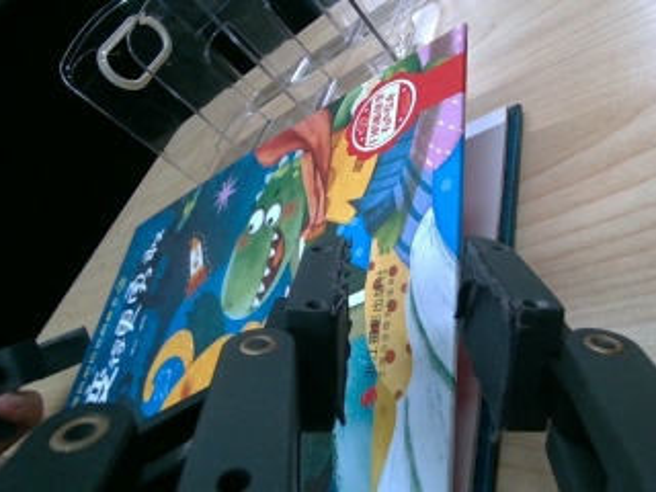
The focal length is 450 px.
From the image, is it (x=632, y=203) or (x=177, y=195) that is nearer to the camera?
(x=632, y=203)

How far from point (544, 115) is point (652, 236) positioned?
7.4 centimetres

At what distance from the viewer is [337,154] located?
7.36 inches

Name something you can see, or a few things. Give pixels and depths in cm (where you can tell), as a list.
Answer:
- organizer (244, 70)
- book (273, 247): 19.1 cm

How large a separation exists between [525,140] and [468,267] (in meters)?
0.099

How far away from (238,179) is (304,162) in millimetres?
60

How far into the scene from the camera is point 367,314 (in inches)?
4.62

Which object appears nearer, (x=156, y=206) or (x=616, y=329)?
(x=616, y=329)

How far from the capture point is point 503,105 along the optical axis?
0.619 feet

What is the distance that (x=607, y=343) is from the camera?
6.5 cm

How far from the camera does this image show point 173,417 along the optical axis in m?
0.066

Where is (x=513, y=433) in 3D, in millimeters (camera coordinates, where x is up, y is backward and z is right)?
(-41, -94, 41)

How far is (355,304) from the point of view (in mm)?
126

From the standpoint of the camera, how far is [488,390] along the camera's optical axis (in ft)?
0.262

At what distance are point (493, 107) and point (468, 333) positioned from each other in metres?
0.138

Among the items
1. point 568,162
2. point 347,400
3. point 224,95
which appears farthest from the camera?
point 224,95

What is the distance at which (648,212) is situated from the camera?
0.117 metres

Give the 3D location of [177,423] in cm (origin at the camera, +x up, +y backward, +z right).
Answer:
(-2.6, -6.6, -2.2)
